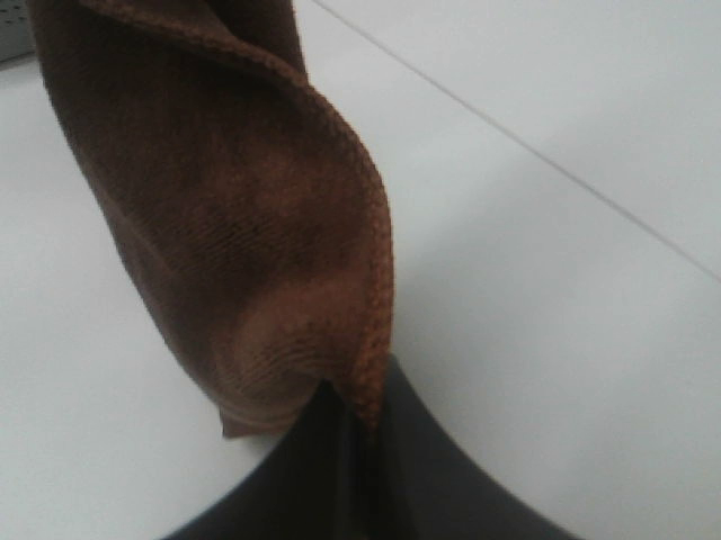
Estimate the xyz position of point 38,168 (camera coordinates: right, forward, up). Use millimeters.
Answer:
(-173, 307, 45)

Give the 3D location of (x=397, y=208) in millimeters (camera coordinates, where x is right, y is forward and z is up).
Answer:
(20, 314, 24)

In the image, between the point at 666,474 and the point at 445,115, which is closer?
the point at 666,474

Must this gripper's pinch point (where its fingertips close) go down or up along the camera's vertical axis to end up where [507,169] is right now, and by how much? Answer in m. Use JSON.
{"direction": "up", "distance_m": 0.079}

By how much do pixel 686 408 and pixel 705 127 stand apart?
199 millimetres

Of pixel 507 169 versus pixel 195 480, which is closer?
pixel 195 480

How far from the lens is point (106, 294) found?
0.272 m

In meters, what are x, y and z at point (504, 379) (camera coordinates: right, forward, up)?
(0.066, 0.260, -0.059)

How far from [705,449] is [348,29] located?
1.056 feet

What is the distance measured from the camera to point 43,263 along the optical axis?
0.906 ft

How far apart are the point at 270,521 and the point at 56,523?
8.15 inches

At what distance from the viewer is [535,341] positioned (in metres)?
0.272

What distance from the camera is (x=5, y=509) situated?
0.221 meters

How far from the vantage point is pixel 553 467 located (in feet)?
0.788

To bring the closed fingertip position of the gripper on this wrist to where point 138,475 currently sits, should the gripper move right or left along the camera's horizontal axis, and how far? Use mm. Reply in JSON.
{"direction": "left", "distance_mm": 91}

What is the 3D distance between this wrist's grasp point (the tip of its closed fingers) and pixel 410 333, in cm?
15.1

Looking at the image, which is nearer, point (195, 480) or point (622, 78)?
point (195, 480)

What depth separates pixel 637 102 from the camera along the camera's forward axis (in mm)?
374

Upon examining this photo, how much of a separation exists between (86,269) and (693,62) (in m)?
0.415

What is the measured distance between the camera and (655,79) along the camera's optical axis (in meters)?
0.388

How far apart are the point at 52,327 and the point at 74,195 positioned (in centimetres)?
7.5

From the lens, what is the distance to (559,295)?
28.7 cm

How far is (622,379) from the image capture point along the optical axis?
0.871 feet

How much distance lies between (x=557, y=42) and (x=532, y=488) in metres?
0.307

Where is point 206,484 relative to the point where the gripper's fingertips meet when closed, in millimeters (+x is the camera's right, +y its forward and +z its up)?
(-63, 111, -64)
